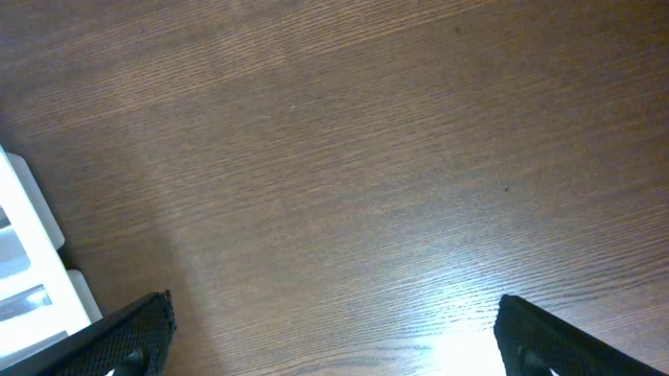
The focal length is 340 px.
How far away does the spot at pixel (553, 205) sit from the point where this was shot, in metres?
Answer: 0.296
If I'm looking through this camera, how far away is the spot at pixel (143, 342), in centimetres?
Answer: 8.1
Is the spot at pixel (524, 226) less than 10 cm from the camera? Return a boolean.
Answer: False
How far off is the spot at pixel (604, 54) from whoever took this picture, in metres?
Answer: 0.284
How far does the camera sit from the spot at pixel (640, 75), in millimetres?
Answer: 287
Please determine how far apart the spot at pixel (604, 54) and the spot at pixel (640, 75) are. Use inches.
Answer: 1.4
